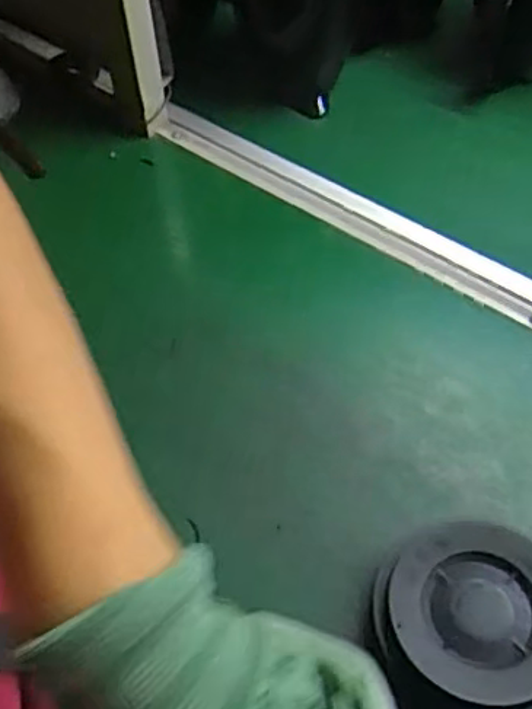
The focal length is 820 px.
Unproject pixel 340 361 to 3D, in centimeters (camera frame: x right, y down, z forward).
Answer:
(5.7, 0.5, 63.6)

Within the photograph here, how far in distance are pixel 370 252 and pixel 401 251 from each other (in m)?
0.026

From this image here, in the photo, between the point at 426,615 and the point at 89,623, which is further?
the point at 426,615

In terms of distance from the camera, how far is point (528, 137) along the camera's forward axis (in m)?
0.794

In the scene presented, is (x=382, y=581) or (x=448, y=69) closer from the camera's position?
(x=382, y=581)

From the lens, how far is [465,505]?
0.554 metres

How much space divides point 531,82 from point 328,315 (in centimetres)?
36.9

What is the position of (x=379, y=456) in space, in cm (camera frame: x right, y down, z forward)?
(8.0, 7.1, 57.9)

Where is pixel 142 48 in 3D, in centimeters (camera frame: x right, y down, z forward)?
(-11.7, -29.0, 76.3)

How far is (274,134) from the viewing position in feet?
2.647

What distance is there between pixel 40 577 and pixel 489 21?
0.733 meters

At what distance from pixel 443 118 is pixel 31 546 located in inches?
28.07

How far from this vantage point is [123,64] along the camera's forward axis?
80.1 centimetres

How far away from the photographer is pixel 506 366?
630 millimetres

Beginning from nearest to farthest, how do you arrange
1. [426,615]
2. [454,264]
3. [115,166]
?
1. [426,615]
2. [454,264]
3. [115,166]

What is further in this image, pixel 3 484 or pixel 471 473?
pixel 471 473

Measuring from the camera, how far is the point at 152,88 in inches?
31.03

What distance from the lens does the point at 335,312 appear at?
664 millimetres

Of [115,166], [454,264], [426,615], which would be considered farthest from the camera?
[115,166]

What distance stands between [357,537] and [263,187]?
1.167 ft

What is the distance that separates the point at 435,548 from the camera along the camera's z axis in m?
0.508

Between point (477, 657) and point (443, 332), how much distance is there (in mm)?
255

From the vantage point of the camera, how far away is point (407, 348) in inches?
25.12
